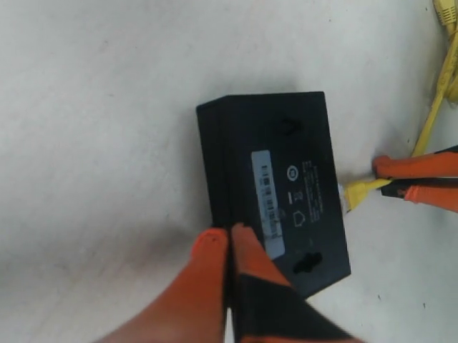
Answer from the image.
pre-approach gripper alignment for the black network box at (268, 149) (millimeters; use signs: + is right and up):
[+12, +30]
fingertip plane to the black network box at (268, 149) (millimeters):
16
